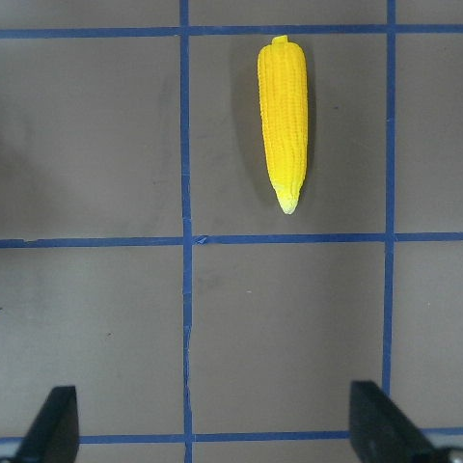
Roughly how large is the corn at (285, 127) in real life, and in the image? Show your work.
True span ≈ 19.0 cm
Endpoints: (279, 37), (292, 212)
Span in the image = √((292 - 279)² + (212 - 37)²) = 175 px
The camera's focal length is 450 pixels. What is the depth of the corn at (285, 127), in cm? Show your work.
Distance = focal length × true span / span in the image = 450 × 19.0 / 175 = 48.9 cm
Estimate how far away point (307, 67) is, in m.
0.51
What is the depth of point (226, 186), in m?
0.52
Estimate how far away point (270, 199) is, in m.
0.52
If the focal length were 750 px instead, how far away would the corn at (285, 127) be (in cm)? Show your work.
Distance = focal length × true span / span in the image = 750 × 19.0 / 175 = 81.4 cm
